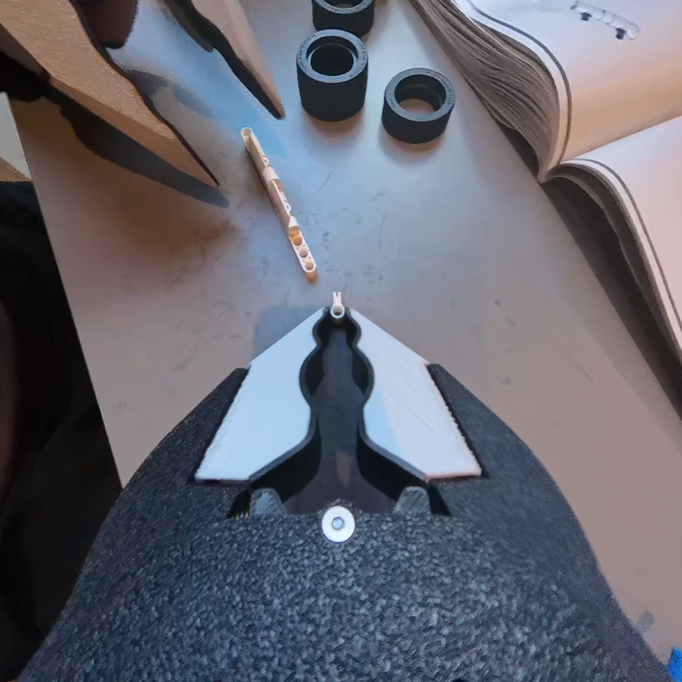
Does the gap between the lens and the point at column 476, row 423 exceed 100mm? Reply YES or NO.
NO
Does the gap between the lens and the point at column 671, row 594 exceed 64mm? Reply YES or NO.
YES
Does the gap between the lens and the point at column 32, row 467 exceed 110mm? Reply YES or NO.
YES
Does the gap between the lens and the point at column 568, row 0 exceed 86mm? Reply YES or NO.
YES
